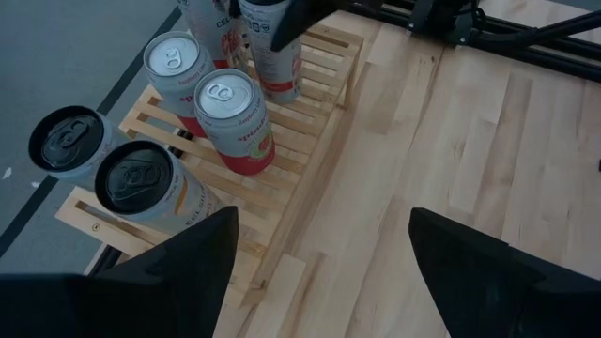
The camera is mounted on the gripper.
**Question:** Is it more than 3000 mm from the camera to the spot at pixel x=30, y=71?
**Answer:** No.

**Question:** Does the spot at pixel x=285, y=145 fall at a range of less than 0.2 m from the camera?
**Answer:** No.

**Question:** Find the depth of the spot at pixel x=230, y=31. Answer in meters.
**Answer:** 0.346 m.

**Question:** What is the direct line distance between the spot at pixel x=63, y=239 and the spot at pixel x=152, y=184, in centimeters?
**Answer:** 157.8 cm.

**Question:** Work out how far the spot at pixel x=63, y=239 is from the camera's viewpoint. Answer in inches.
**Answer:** 54.6 in.

